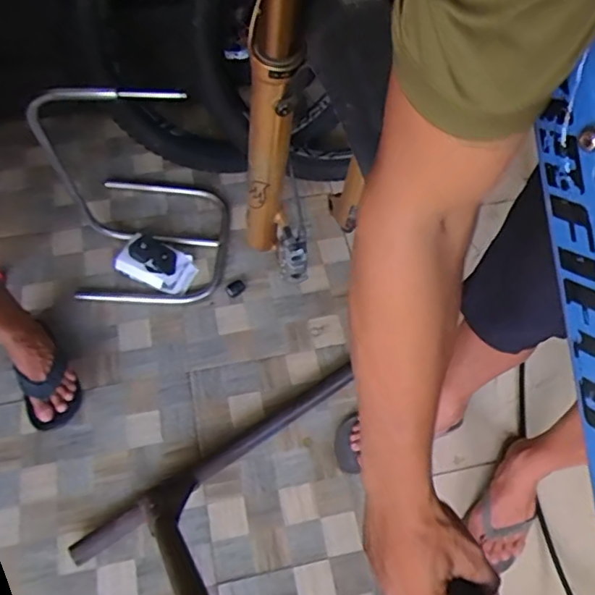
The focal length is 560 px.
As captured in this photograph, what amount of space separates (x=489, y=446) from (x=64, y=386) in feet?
2.707

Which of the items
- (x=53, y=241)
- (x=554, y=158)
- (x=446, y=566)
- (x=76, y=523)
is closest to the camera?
(x=554, y=158)

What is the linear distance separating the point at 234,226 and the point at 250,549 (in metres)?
0.690

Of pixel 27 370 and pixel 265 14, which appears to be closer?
pixel 265 14

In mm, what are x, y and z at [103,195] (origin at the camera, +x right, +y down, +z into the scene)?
(-459, -242, 1332)

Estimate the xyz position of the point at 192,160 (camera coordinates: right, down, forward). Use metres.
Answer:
(-0.240, -0.315, 1.296)

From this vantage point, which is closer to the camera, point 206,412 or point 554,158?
point 554,158

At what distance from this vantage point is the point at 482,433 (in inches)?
44.15

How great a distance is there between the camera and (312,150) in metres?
1.323

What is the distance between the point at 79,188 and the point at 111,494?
690 millimetres

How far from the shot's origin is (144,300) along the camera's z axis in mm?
1216

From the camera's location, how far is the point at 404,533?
1.470 ft

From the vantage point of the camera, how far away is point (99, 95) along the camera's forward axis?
916 mm

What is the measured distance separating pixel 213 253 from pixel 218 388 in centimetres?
32.6

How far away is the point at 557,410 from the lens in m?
1.162

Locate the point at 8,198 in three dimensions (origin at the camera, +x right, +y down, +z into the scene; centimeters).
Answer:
(-67.2, -23.0, 131.2)

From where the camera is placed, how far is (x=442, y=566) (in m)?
0.444

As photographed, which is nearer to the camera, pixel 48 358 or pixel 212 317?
pixel 48 358

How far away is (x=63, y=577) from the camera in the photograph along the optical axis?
968 mm

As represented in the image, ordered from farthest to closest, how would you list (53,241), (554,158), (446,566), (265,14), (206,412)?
(53,241) → (206,412) → (265,14) → (446,566) → (554,158)

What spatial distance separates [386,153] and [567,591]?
1.020m

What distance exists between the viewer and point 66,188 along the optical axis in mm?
1308

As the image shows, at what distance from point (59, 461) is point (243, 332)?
0.428 m
